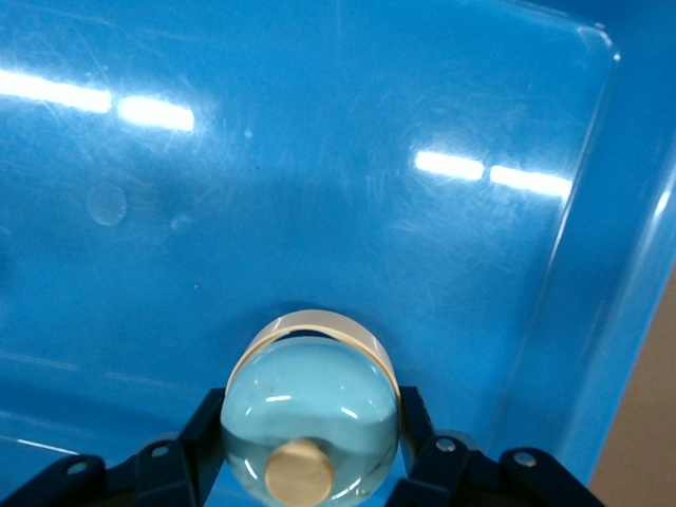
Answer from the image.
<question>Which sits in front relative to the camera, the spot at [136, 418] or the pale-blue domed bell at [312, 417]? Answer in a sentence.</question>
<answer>The pale-blue domed bell at [312, 417] sits closer.</answer>
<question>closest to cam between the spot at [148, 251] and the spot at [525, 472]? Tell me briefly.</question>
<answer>Looks like the spot at [525, 472].</answer>
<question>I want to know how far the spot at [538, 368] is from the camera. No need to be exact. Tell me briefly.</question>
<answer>Depth: 0.15 m.</answer>
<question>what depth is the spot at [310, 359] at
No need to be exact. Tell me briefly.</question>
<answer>Maybe 0.13 m.</answer>
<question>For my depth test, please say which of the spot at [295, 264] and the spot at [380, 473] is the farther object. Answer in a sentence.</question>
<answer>The farther one is the spot at [295, 264].</answer>
